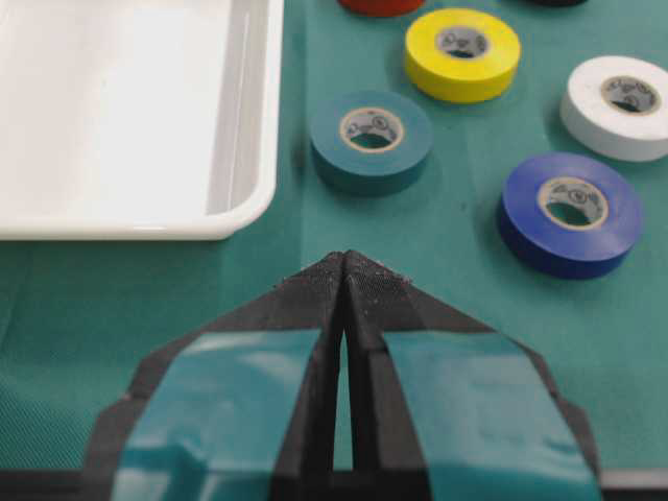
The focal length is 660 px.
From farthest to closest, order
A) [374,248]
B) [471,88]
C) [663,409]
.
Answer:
[471,88] > [374,248] > [663,409]

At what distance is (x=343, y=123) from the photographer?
353 mm

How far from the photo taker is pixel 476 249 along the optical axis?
32.4 cm

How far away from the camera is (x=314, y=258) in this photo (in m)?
0.318

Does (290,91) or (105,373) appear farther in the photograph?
(290,91)

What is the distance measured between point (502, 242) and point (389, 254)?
5.7 cm

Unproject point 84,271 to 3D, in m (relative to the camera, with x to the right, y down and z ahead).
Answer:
(-0.111, 0.012, 0.311)

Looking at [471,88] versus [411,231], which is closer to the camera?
[411,231]

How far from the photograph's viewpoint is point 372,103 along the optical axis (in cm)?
36.3

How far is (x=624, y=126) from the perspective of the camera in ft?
1.170

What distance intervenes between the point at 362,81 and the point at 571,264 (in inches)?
6.60

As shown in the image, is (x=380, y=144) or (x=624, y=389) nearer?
(x=624, y=389)

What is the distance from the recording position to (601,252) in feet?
1.001

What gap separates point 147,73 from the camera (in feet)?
1.291

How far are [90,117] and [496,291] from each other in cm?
23.8

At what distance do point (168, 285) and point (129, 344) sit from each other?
0.033 meters

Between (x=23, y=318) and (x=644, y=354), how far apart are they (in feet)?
0.905

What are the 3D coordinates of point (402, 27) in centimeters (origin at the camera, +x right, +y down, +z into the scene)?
(5.2, -14.2, 43.0)

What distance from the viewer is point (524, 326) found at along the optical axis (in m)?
0.299

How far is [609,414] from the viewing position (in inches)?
10.81

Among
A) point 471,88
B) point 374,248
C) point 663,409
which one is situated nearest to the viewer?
point 663,409

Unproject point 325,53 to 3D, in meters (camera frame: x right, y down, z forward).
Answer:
(0.002, -0.120, 0.412)

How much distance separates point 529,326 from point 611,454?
6.3cm
